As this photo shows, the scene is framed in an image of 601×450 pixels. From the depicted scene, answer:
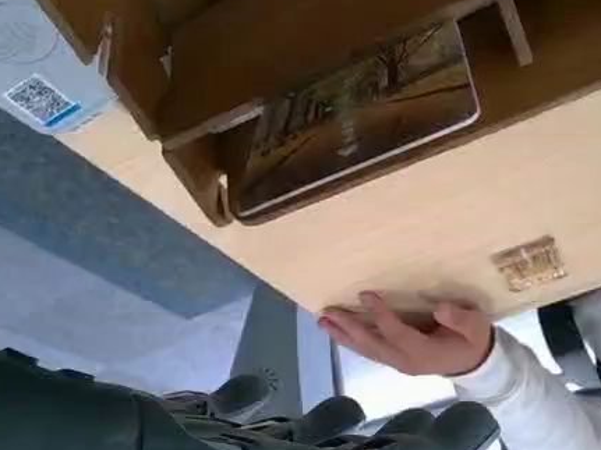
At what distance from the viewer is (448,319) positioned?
0.525 meters

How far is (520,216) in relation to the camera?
1.521 feet

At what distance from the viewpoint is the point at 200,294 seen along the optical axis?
2.026m

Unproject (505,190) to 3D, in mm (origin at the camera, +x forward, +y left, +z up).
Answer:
(430, -148, 25)

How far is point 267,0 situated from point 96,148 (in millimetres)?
196

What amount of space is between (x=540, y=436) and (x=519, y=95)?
1.955 ft

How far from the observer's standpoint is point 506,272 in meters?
0.536

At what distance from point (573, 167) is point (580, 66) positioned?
0.281 metres

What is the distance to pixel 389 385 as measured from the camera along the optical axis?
2866 millimetres

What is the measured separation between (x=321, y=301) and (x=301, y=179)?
1.373 ft

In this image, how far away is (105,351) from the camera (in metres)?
2.290

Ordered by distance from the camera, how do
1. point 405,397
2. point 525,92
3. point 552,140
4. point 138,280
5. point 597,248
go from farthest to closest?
point 405,397
point 138,280
point 597,248
point 552,140
point 525,92

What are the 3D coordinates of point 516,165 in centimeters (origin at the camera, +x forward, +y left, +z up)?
(40.6, -14.7, 4.0)

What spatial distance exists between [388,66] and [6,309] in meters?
2.082

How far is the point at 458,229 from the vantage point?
0.467 meters

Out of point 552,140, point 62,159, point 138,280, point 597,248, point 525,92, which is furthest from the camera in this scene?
point 138,280

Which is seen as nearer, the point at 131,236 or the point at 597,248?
the point at 597,248

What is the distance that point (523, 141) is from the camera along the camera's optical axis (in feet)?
1.263

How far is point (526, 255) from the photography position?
0.514 metres

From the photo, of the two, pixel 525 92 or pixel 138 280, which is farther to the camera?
pixel 138 280

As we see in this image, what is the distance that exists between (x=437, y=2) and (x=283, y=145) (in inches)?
2.14

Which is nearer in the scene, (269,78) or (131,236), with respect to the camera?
(269,78)

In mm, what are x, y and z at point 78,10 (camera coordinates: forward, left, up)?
(172, 60, 58)
